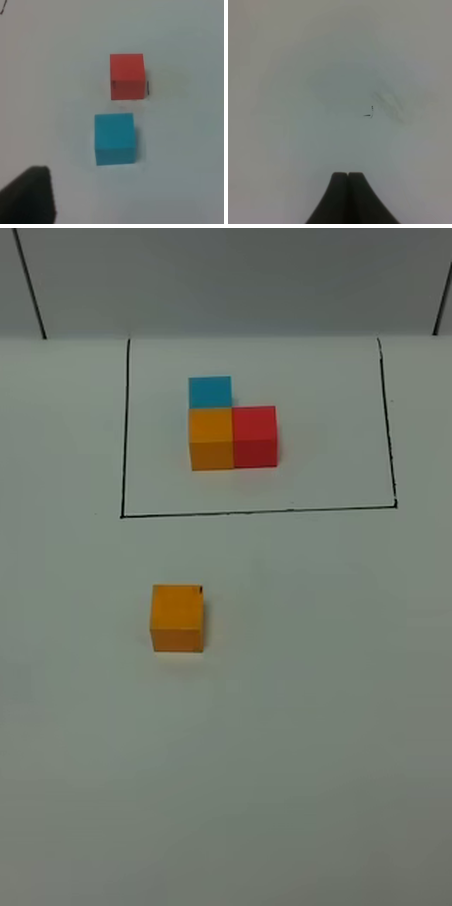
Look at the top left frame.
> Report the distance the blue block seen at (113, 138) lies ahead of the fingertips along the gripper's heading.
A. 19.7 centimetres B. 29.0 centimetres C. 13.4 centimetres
A
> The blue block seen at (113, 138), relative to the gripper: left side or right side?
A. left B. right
A
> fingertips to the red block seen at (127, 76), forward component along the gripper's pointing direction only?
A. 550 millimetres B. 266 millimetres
B
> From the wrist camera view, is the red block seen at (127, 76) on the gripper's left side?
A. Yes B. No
A
